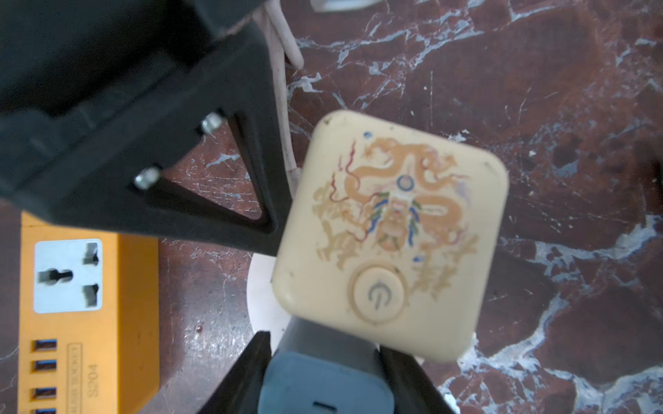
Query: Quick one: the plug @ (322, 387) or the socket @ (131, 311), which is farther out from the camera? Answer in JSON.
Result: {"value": "socket"}
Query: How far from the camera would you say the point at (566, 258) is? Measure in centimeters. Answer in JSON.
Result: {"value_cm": 15.4}
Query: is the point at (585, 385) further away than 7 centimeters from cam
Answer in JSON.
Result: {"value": true}
